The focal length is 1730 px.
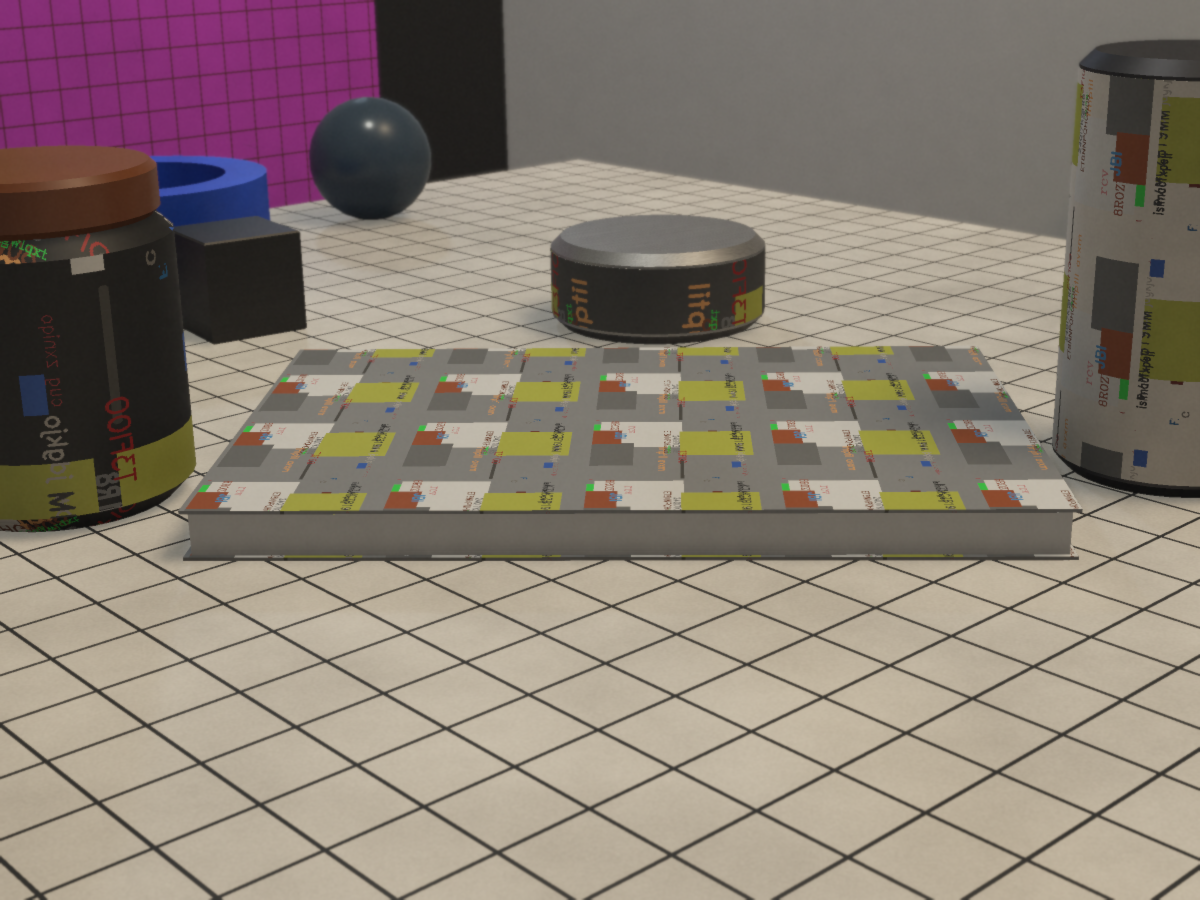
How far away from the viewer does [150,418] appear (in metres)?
0.48

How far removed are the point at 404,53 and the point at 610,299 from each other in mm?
1431

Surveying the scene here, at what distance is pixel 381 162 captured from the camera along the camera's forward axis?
34.09 inches

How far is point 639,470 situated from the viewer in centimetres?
48.0

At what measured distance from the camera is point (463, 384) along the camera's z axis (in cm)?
56.3

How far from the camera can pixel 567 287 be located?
66.8 centimetres

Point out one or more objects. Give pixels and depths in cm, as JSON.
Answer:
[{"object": "ball", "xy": [369, 158], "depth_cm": 86.4}, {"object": "can", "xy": [658, 278], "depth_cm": 64.8}]

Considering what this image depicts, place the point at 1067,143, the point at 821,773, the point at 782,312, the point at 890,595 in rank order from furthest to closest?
the point at 1067,143
the point at 782,312
the point at 890,595
the point at 821,773

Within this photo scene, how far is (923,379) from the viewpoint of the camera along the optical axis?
56.0 cm

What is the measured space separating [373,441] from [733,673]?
16.1 centimetres

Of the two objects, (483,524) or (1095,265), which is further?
(1095,265)

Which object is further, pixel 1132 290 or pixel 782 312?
pixel 782 312

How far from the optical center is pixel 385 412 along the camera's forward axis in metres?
0.54

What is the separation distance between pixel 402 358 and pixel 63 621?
19.5 centimetres

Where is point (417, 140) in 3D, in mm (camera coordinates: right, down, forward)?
(-92, -157, 879)

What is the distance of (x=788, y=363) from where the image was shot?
1.903 ft

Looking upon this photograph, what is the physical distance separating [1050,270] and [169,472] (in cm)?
43.1

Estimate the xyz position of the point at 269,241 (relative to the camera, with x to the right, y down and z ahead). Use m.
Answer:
(-0.128, -0.081, 0.671)
